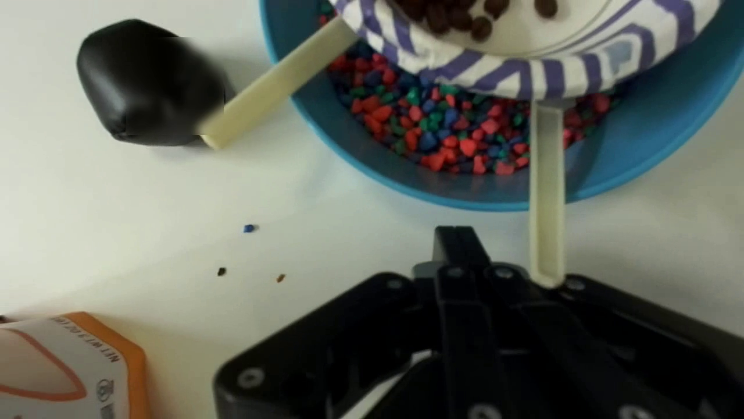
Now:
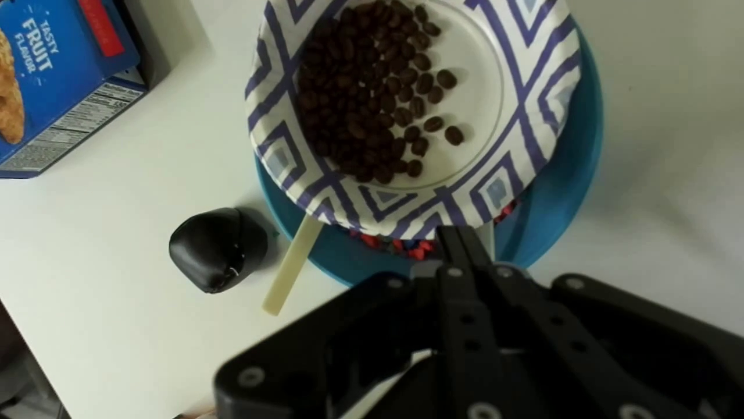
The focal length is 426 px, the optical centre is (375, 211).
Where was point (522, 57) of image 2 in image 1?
out of view
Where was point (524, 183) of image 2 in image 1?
[657, 53]
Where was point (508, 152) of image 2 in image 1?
[630, 24]
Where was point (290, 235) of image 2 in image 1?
[276, 62]
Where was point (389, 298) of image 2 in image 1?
on the gripper
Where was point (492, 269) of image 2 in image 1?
on the gripper
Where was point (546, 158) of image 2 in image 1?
[696, 31]
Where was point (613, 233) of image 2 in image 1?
[664, 222]
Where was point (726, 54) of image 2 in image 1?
out of view
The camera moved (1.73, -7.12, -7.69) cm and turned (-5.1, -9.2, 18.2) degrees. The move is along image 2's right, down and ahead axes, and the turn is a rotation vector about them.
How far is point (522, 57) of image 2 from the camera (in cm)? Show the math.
Same point in image 1: out of view, so can't triangulate
Depth ≈ 19.7 cm
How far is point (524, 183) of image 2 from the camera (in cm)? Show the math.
Same point in image 1: (657, 53)
Lens distortion: small
Without the rotation = (657, 53) rotated by (5.1, 9.2, -18.2) degrees = (700, -123)
Disparity in y = -123 - 183 = -306 px
Pixels from centre = -123 - 211 = -334 px
Depth = (focal length · move down - pixels from centre · move ahead) / disparity = (426 · (-7.12) - (-334) · (-7.69)) / (-306) = (-3033.12 - 2568.46) / (-306) = -5601.58 / (-306) = 18.3 cm
